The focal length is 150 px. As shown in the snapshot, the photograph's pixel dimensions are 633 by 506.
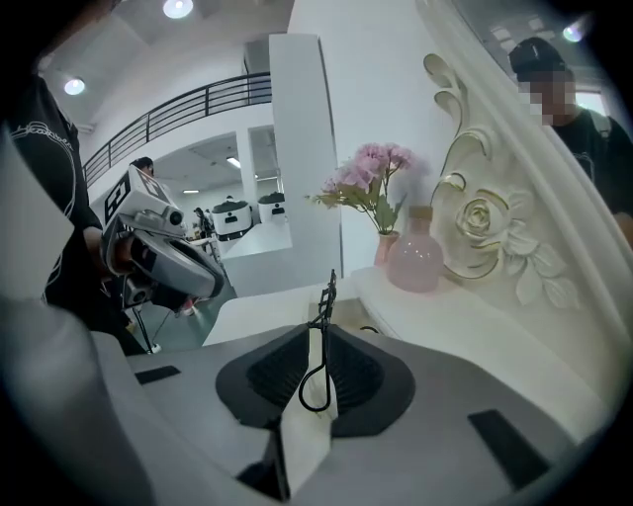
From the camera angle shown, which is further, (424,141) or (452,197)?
(424,141)

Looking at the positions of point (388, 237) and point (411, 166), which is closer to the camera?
point (411, 166)

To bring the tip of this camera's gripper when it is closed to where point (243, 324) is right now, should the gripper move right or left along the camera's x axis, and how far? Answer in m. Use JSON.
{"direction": "left", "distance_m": 0.140}

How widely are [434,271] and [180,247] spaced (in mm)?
311

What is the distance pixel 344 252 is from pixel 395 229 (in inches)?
18.16

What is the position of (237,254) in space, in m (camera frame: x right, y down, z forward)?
(-0.395, 0.010, 0.695)

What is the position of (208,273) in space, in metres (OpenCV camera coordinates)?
(-0.098, 0.019, 0.117)

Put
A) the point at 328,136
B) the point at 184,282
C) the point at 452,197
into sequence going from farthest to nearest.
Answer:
the point at 328,136 > the point at 452,197 > the point at 184,282

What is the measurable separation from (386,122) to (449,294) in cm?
37.9

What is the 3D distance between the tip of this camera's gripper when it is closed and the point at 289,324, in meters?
0.182

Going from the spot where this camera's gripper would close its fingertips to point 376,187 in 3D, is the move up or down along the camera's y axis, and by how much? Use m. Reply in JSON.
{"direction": "up", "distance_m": 0.159}

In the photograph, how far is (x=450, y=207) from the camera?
0.150 metres

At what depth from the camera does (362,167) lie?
0.680 ft

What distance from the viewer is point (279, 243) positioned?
0.789m

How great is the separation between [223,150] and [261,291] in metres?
3.335

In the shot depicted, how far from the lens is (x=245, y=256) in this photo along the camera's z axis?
678 mm

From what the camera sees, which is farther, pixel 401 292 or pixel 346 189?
pixel 346 189

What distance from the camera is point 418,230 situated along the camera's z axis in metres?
0.168

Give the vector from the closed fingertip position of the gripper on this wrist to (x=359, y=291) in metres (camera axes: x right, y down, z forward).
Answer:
(0.066, 0.000, 0.092)

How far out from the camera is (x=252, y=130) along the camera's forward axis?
6.690 ft

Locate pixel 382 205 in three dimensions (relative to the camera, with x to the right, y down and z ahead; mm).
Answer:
(115, -84, 245)

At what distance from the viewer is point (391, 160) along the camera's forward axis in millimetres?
219

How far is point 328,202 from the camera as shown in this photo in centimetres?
27.8

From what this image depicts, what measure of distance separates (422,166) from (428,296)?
0.743 ft

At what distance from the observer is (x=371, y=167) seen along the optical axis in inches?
8.10

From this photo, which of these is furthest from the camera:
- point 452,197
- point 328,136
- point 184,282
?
point 328,136

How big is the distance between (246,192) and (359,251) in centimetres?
243.3
